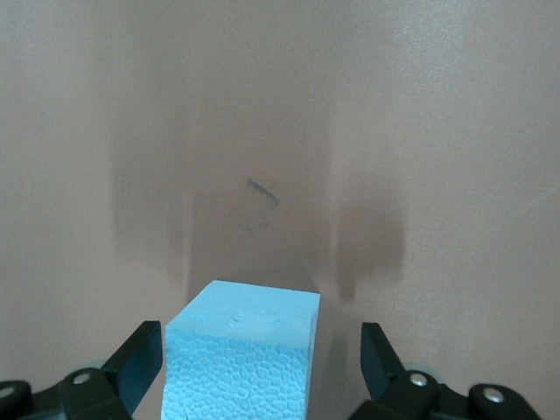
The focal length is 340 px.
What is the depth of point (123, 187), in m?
0.192
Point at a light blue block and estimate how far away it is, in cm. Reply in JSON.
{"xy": [240, 343], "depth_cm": 12.7}
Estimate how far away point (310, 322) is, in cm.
14.6
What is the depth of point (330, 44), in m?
0.167
